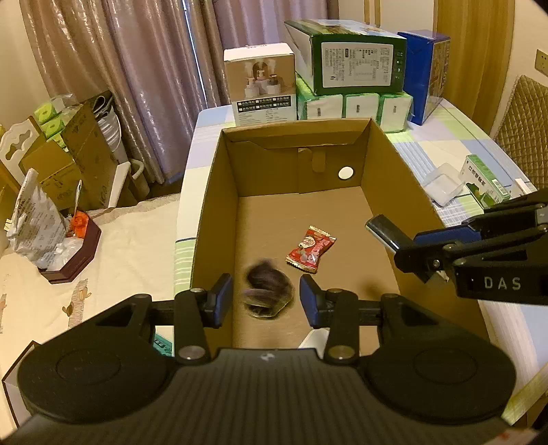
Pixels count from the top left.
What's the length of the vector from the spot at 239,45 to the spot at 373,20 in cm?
The distance is about 73.5 cm.
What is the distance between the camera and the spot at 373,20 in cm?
Depth: 78.5 cm.
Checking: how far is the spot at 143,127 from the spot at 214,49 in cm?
approx 65.2 cm
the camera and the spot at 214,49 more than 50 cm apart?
yes
